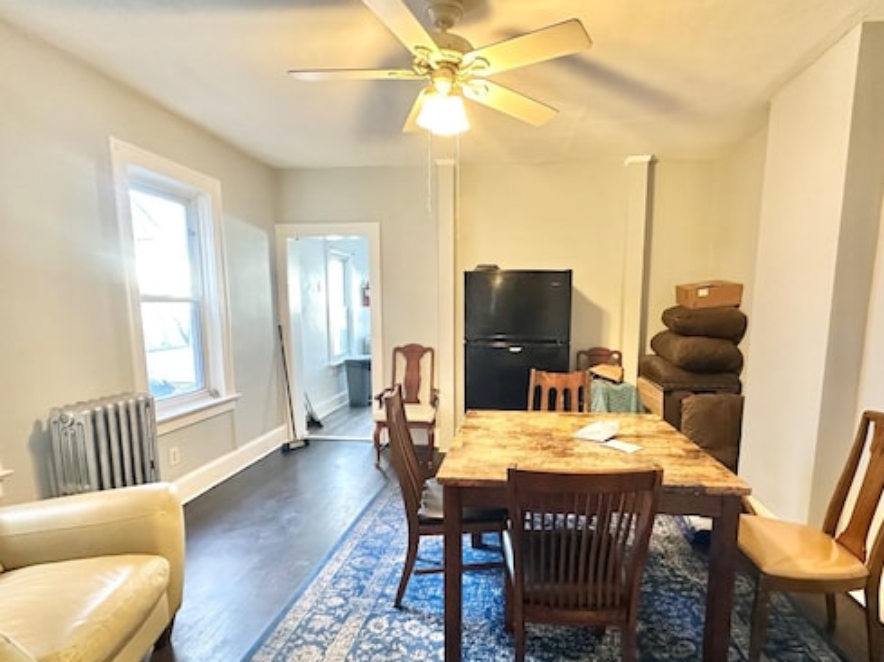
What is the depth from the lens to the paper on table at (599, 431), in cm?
228.0
